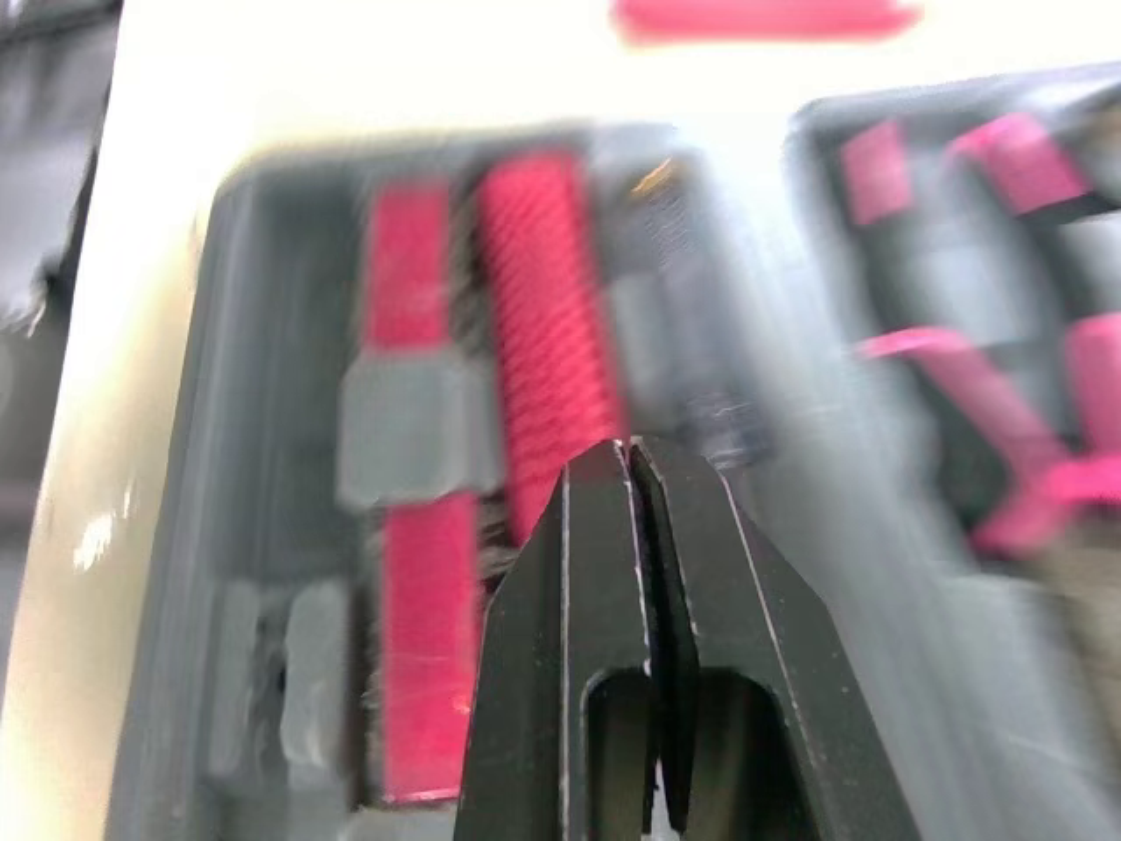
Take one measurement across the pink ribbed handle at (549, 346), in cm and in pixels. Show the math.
True size ≈ 2.0 cm
Opposite edges: (498, 351), (606, 341)
Size in the image = √((606 − 498)² + (351 − 341)²) = 108 px
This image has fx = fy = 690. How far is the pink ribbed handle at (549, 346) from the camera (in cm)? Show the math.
Depth = focal length × true size / size in the image = 690 × 2.0 / 108 = 12.8 cm
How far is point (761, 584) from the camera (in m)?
0.063
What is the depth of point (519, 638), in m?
0.061
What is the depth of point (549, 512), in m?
0.074
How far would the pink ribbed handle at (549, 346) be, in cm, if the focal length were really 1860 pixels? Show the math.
Depth = focal length × true size / size in the image = 1860 × 2.0 / 108 = 34.4 cm
